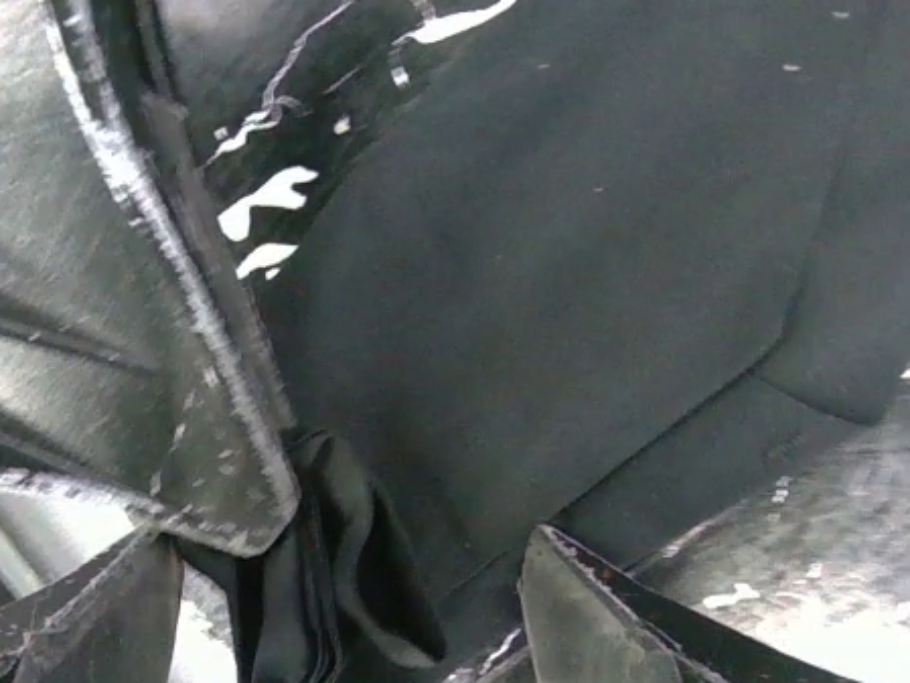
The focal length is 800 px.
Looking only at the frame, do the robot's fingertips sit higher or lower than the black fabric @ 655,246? lower
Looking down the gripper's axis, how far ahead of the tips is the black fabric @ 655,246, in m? 0.036 m
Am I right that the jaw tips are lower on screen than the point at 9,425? yes
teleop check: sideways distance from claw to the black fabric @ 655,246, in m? 0.056 m to the right
